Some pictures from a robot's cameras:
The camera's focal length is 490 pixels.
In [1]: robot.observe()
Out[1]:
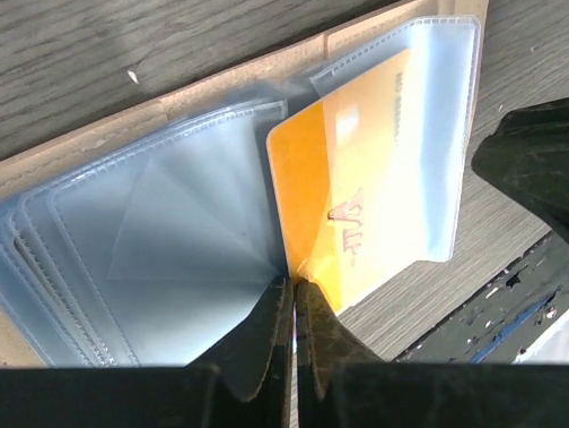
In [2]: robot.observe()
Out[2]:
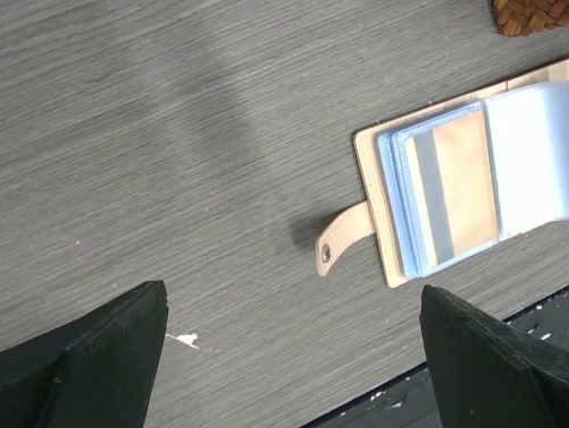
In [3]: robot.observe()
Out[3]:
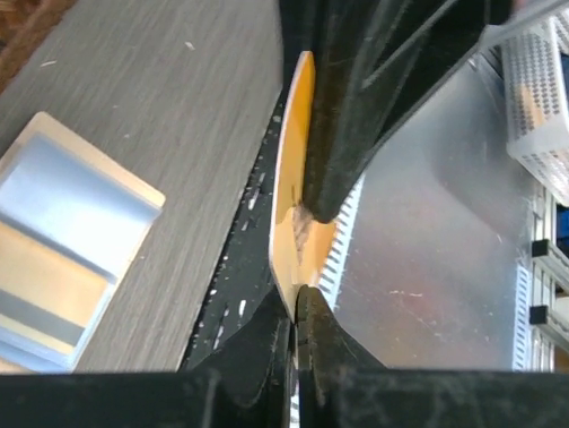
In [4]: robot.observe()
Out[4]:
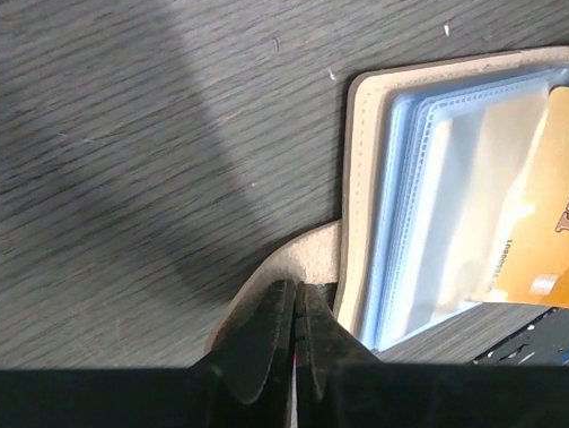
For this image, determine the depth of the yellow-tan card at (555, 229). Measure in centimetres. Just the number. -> 17.0
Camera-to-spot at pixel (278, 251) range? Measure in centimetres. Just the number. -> 13.9
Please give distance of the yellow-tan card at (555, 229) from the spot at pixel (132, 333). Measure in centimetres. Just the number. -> 14.6
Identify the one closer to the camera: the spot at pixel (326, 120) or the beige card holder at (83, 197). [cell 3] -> spot at pixel (326, 120)
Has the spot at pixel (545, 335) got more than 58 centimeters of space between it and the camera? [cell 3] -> Yep.
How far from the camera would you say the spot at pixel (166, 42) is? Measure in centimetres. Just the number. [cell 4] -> 9.9
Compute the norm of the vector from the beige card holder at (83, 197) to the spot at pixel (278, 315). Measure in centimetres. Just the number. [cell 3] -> 25.9
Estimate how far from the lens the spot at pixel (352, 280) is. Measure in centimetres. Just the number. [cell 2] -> 30.6
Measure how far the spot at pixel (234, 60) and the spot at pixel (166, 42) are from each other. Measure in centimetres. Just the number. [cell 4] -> 1.5
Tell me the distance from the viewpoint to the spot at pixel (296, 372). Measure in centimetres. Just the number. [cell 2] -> 31.4
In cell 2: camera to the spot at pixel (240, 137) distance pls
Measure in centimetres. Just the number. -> 26.1
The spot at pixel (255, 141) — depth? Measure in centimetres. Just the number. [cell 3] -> 45.8
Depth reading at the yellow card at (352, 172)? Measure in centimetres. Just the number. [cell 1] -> 14.1
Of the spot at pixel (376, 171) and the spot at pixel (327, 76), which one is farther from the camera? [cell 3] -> spot at pixel (376, 171)
